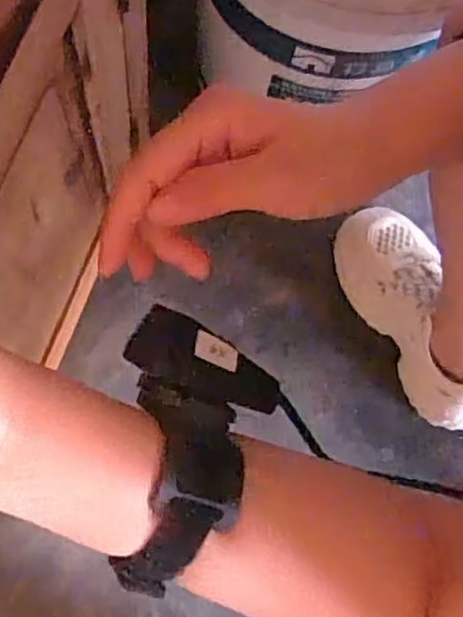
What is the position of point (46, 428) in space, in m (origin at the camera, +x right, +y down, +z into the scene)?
(-0.069, 0.044, 0.238)

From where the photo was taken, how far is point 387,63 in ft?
1.99

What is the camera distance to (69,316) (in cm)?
61.3

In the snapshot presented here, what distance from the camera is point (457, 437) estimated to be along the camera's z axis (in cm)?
78.7

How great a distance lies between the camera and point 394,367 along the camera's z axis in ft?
2.67

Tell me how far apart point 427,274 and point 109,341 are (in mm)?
374

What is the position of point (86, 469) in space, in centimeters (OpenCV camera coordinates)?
(-5.6, 6.0, 24.6)

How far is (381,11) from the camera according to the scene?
0.50 m

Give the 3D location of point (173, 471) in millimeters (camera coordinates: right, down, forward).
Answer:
(-24, 64, 262)

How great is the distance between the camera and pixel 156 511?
255mm

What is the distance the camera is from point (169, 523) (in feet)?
0.84

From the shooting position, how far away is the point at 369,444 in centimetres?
80.0

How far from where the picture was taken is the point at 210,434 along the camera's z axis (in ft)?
0.92
